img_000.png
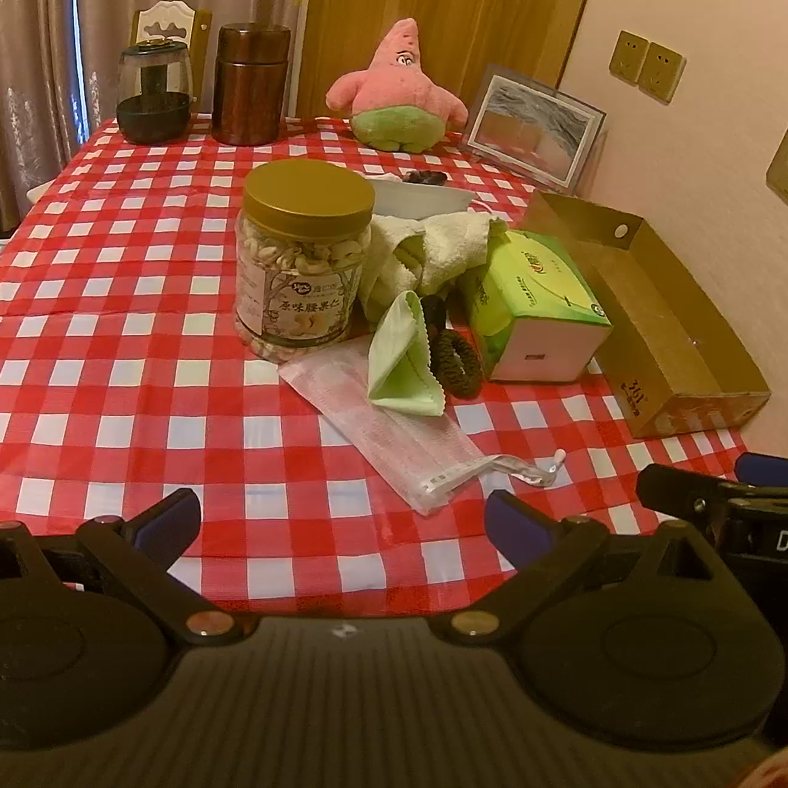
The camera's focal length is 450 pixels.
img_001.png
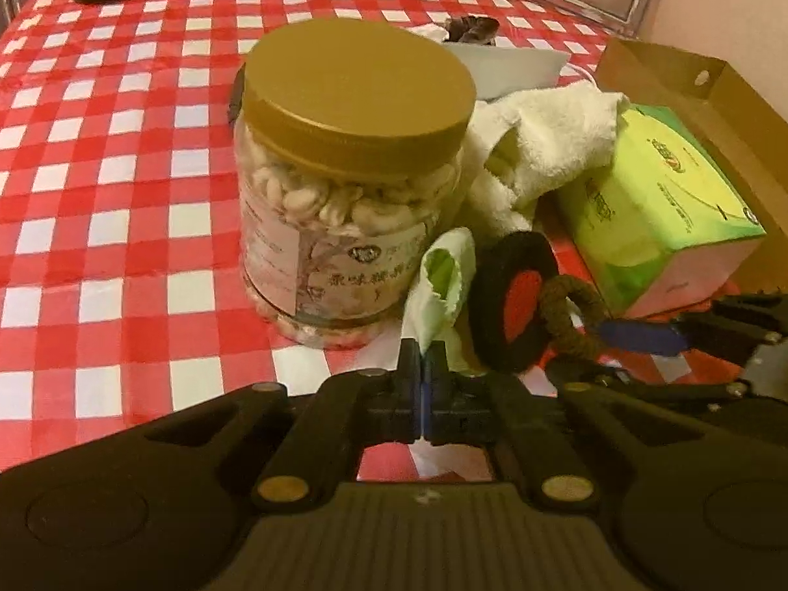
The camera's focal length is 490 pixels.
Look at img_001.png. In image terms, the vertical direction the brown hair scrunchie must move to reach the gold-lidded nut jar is up.
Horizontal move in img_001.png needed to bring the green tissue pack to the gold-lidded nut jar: left.
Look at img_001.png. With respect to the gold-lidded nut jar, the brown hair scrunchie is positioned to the right in the frame.
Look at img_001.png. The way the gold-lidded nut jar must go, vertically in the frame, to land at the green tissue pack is down.
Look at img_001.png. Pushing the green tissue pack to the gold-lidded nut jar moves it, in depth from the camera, closer
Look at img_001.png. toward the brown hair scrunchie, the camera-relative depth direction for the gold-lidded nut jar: farther
